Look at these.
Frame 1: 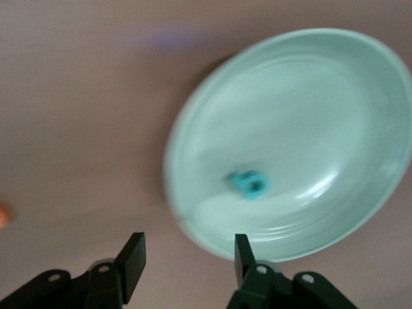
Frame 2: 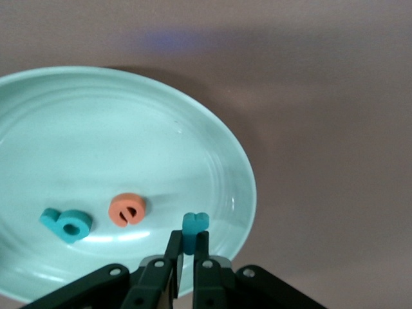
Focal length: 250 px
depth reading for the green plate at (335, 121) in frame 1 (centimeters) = 20.6
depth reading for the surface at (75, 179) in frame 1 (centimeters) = 19.9
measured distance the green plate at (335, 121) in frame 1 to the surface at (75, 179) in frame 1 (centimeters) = 21.8
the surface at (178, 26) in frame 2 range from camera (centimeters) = 13.5
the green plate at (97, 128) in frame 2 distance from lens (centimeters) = 15.3
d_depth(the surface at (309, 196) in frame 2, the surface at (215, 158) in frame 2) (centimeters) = 3.7
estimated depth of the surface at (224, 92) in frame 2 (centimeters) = 15.6
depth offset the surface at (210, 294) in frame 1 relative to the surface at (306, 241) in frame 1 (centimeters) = 4.1
